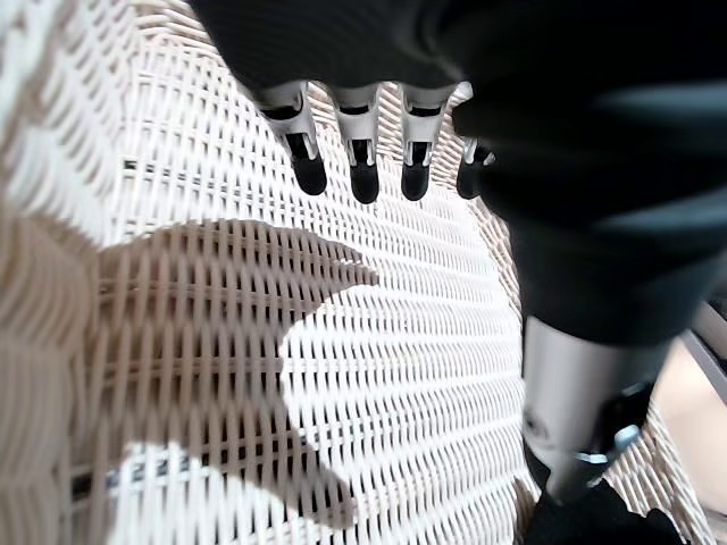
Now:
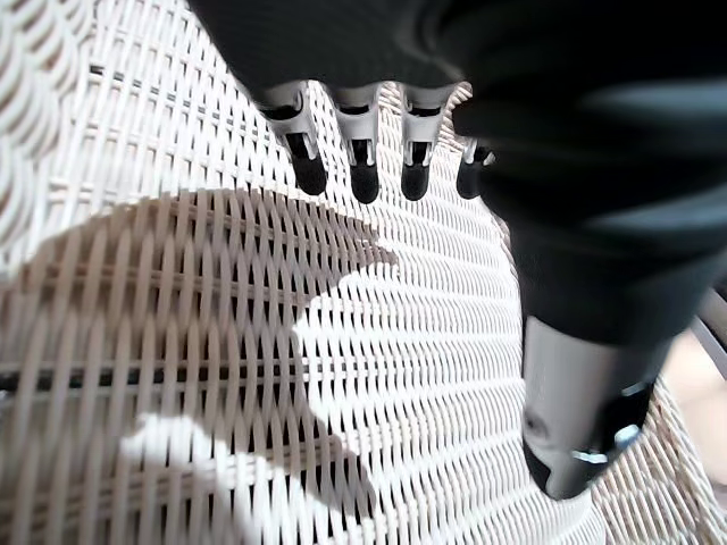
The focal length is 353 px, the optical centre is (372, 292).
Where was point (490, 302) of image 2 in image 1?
[478, 302]
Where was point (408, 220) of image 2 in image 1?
[398, 228]
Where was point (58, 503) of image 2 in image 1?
out of view
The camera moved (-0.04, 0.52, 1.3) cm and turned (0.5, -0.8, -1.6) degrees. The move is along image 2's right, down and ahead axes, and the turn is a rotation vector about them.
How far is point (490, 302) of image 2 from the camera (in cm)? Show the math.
Match in image 1: (478, 302)
Lens distortion: small
Corrected for the turn = (478, 302) rotated by (-0.5, 0.8, 1.6) degrees = (483, 308)
Parallax in x = 483 - 490 = -7 px, too small to triangulate
Depth: about 25.4 cm
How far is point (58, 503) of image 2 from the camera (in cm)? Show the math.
Match in image 1: out of view, so can't triangulate
Depth: about 7.8 cm
